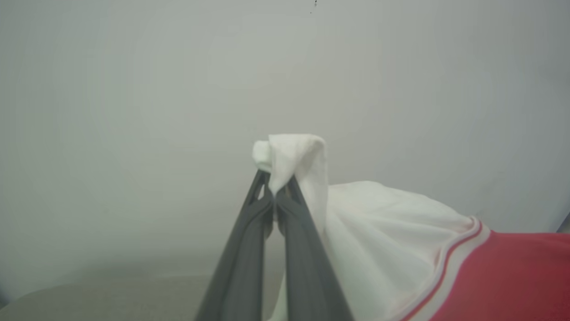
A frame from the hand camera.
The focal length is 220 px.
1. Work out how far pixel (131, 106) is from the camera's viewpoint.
about 0.389 m
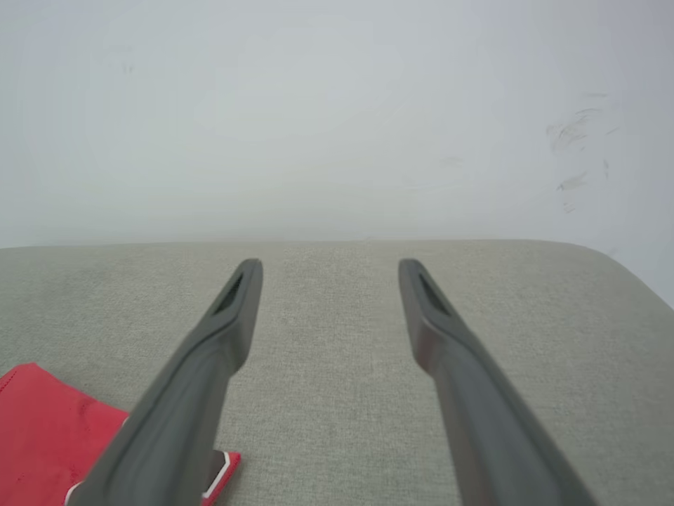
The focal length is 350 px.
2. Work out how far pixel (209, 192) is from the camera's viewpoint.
about 0.673 m
